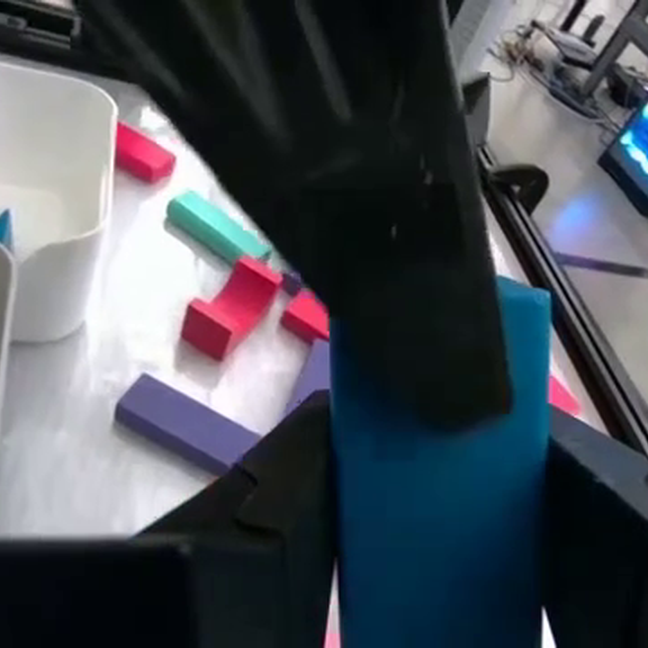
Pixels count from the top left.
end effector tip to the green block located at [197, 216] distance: 33 cm
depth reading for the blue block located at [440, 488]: 8 cm
